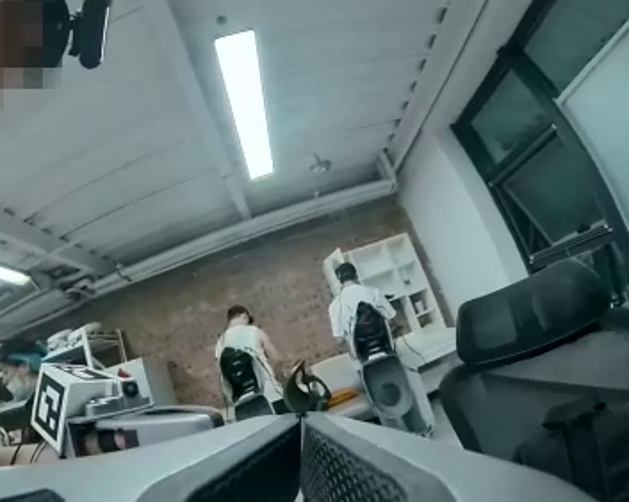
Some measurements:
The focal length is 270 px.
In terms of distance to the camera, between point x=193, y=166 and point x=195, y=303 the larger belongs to point x=195, y=303.
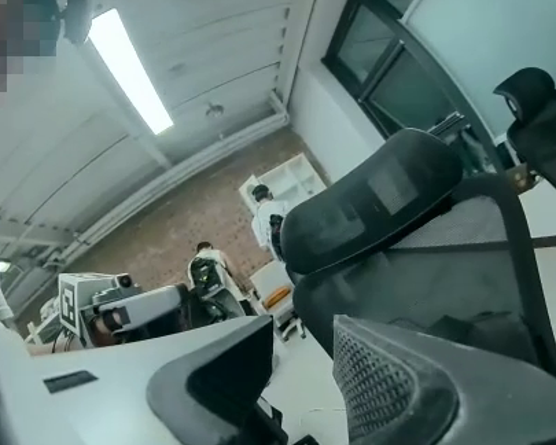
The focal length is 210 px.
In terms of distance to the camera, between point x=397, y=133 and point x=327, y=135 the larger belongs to point x=327, y=135.
